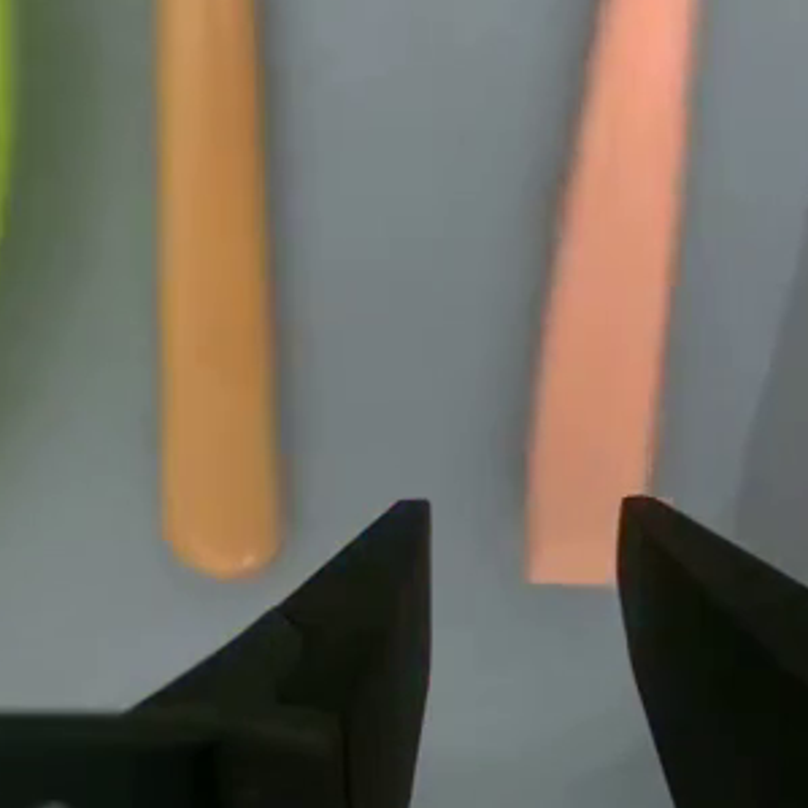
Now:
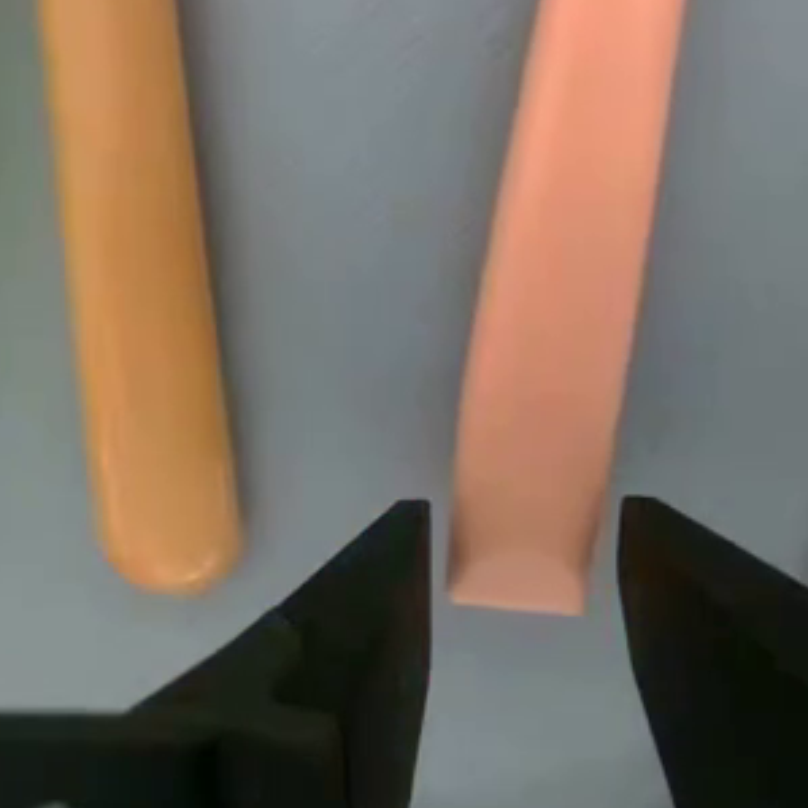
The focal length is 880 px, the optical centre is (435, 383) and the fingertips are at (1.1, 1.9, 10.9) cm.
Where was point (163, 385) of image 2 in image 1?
[229, 406]
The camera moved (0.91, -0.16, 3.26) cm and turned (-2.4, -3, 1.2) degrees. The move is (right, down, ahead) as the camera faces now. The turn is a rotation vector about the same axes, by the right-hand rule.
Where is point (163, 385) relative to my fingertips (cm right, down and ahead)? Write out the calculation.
Same point in image 1: (229, 406)
Lens distortion: small
Corrected for the turn = (229, 406) rotated by (2.4, 3, -1.2) degrees = (277, 373)
Parallax in x = 277 − 163 = 114 px
Pixels from centre = 277 − 435 = -158 px
Depth = (focal length × move right − pixels from centre × move ahead) ÷ parallax = (880 × 0.91 − (-158) × 3.26) ÷ 114 = (800.8 − (-515.08)) ÷ 114 = 1315.88 ÷ 114 = 11.5 cm
Right of the camera = (x − centre x) × depth ÷ focal length = (163 − 435) × 11.5 ÷ 880 = -3.6 cm
Down from the camera = (y − centre y) × depth ÷ focal length = (385 − 383) × 11.5 ÷ 880 = 0.0 cm
Offset = (right, down, depth) − fingertips = (-3.6, 0.0, 11.5) − (1.1, 1.9, 10.9) = (-4.7, -1.9, 0.6) cm
Between the fingers? maybe
